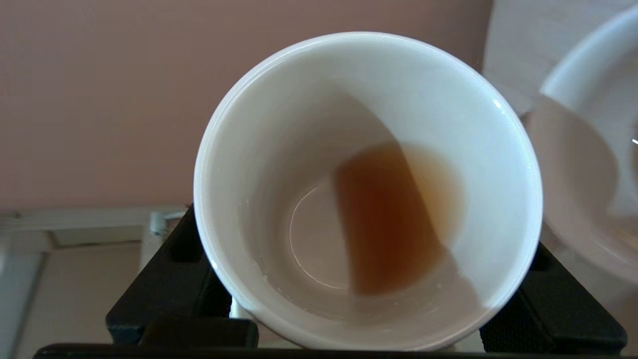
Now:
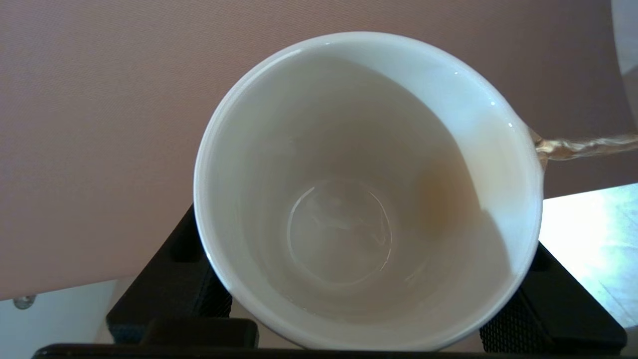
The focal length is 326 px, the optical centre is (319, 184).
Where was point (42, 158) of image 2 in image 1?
out of view
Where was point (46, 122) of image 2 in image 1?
out of view
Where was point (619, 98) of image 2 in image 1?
hidden
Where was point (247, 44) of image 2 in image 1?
out of view
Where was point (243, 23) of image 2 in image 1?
out of view
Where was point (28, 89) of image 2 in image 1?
out of view
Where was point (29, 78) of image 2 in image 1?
out of view
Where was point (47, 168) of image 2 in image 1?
out of view
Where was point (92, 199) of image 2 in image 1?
out of view
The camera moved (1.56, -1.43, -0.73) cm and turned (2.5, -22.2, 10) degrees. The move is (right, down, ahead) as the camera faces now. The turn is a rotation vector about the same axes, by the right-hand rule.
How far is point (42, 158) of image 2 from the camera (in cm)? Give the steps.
In image 1: out of view, so can't triangulate
Depth ~ 30.4 cm
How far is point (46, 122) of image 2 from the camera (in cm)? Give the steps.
In image 1: out of view, so can't triangulate
Depth ~ 28.4 cm
